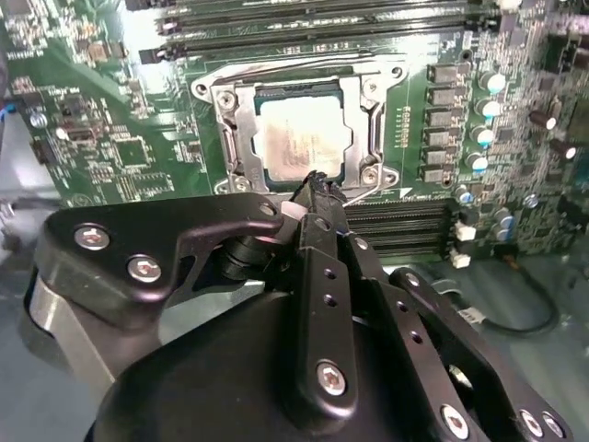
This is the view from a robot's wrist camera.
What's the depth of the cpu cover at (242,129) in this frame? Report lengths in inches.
7.1
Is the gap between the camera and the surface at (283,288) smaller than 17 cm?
Yes.
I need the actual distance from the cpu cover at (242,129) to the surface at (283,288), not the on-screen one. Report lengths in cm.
10.7
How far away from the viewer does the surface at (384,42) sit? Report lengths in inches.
6.5
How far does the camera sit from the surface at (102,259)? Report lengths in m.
0.066
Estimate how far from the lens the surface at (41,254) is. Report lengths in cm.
6.6
